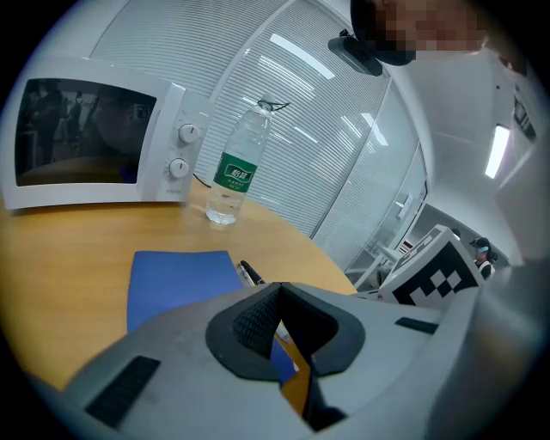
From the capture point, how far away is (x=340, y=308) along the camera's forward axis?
2.38 inches

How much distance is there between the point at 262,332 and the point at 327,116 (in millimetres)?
1068

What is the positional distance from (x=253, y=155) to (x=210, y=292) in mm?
267

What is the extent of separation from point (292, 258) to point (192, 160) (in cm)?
33.2

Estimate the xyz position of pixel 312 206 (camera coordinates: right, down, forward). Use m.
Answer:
(0.291, -0.102, 1.024)

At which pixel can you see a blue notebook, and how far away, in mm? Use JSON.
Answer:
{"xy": [176, 279], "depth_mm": 136}

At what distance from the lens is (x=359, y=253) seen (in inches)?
65.11

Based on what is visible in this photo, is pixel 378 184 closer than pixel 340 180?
No

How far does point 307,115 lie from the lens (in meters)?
0.679

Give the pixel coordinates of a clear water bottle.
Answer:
(236, 168)

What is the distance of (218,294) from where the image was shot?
0.149 metres

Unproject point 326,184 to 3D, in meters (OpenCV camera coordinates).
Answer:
(0.400, -0.276, 0.969)

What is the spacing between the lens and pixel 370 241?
5.329 ft

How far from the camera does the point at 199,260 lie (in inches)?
7.20

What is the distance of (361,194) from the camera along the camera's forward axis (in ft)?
3.742

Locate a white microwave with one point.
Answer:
(87, 142)

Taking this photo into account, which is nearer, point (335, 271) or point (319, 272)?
point (319, 272)

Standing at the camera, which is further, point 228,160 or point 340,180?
point 340,180

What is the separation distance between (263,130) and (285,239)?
301 mm

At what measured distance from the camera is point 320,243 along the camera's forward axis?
1.257 m
